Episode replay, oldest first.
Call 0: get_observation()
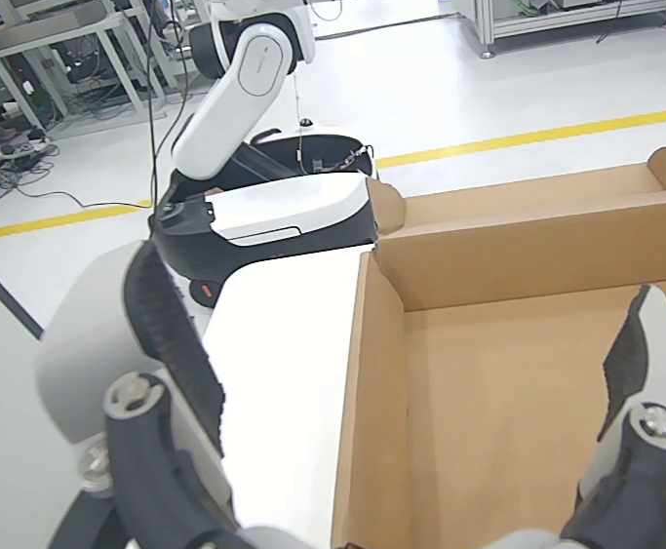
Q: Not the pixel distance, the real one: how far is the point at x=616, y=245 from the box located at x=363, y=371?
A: Approximately 22.2 cm
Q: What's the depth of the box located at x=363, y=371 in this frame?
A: Approximately 26.5 cm
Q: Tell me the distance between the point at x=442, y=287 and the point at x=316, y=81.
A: Approximately 307.5 cm
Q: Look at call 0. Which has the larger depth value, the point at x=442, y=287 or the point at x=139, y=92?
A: The point at x=139, y=92
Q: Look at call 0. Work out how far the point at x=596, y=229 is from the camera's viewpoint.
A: Approximately 32.8 cm
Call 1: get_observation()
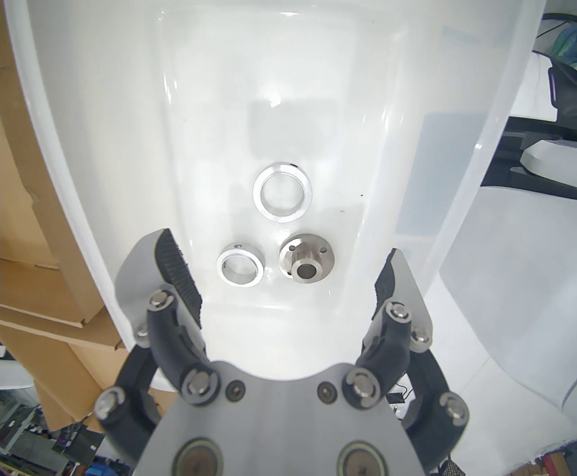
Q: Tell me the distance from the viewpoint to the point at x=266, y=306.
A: Approximately 26.2 cm
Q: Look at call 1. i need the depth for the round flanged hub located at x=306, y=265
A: Approximately 20.5 cm
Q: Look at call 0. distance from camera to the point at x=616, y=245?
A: Approximately 32.9 cm
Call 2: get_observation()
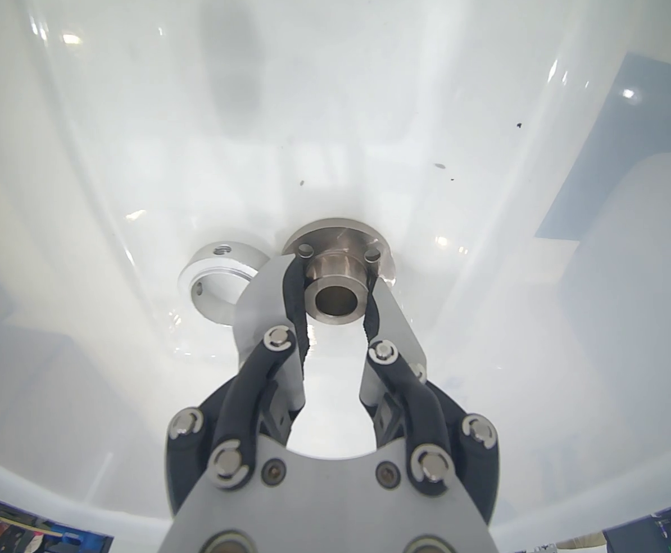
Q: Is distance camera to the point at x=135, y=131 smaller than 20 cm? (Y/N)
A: Y
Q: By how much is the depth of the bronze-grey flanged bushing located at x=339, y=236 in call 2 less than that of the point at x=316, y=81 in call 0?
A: 302.2 cm
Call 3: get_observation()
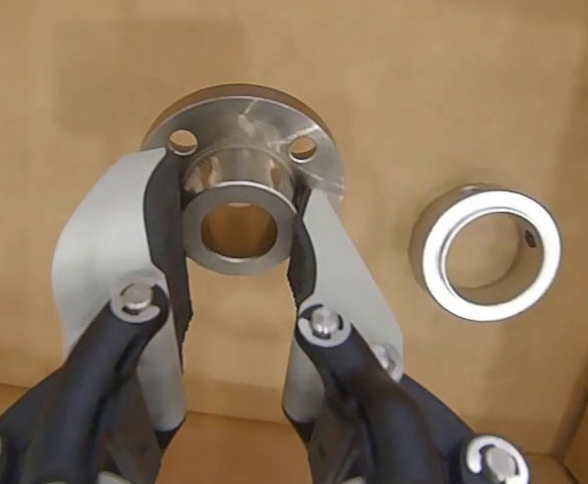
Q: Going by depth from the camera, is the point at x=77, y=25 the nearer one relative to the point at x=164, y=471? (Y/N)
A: Y
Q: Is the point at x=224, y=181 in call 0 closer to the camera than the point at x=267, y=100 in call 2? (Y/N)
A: N
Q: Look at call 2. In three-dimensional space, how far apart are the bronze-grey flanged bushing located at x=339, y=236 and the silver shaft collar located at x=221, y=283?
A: Approximately 6.9 cm
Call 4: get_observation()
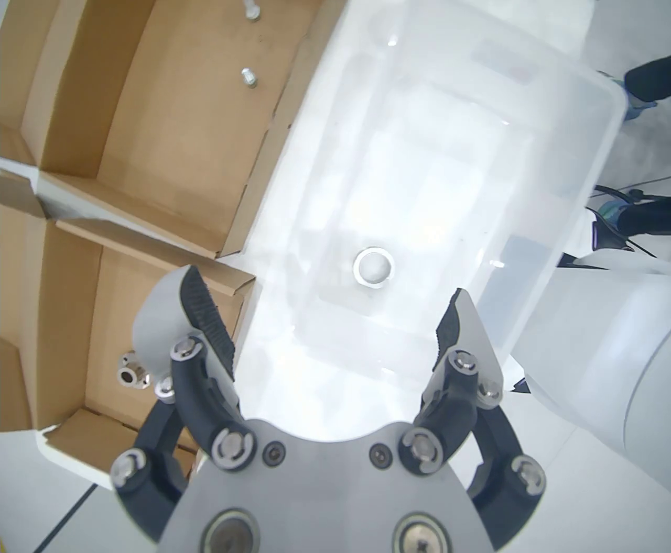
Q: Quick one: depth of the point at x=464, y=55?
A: Approximately 25.3 cm
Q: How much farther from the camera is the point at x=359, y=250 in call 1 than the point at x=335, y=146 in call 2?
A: 11.5 cm
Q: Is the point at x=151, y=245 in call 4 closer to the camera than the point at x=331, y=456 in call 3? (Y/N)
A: N
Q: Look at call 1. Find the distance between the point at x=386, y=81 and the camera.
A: Approximately 14.7 cm
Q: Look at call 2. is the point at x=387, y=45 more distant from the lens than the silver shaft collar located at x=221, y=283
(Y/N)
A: N
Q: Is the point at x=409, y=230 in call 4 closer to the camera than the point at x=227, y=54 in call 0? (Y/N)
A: Y
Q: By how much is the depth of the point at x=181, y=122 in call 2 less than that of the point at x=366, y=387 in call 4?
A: 24.6 cm
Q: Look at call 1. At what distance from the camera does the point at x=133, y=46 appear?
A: Approximately 14.6 cm
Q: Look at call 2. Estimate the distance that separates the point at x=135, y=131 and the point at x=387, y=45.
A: Approximately 9.4 cm
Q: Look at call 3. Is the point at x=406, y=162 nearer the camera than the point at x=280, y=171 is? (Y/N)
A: N
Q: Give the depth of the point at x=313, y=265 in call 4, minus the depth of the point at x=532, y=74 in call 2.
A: 22.5 cm
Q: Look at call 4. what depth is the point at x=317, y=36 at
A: Approximately 22.1 cm
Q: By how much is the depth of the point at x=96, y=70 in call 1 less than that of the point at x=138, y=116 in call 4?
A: 12.3 cm
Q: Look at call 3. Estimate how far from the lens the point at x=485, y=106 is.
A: Approximately 17.8 cm
